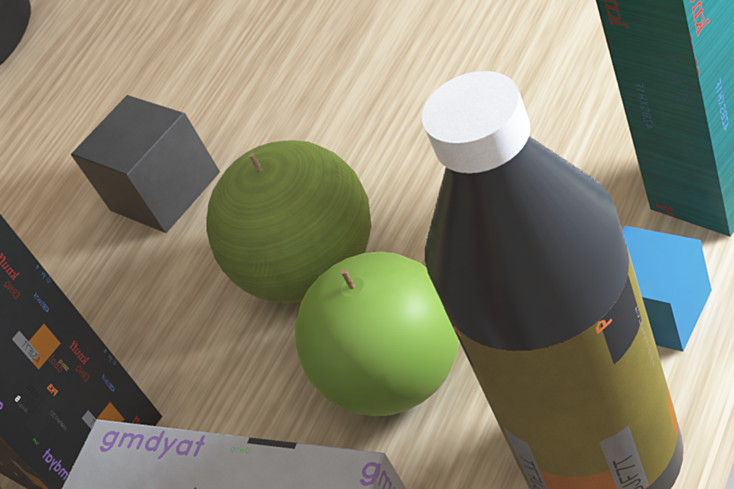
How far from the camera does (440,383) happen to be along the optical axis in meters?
0.55

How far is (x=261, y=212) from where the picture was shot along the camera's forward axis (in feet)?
1.92

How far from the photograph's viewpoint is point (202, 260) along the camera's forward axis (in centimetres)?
67.7

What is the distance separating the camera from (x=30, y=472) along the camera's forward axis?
22.39 inches

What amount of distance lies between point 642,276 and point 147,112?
0.970ft

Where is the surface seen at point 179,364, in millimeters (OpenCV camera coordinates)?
(-92, 59, 634)

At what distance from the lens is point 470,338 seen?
431mm

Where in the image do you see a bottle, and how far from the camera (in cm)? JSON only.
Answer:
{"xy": [544, 299], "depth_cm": 40.3}

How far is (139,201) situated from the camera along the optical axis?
68.6 cm

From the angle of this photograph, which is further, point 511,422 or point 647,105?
point 647,105

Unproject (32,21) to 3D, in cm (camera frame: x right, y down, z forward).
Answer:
(-23.0, -15.3, 89.1)

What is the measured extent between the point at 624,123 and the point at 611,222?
0.779 ft

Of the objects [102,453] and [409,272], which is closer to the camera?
[102,453]

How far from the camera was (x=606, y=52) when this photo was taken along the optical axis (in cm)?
67.8

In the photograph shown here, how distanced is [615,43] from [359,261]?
138mm

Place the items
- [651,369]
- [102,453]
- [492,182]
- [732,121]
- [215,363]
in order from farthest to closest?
1. [215,363]
2. [732,121]
3. [102,453]
4. [651,369]
5. [492,182]

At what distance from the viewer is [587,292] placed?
0.41 metres

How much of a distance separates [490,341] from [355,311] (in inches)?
4.58
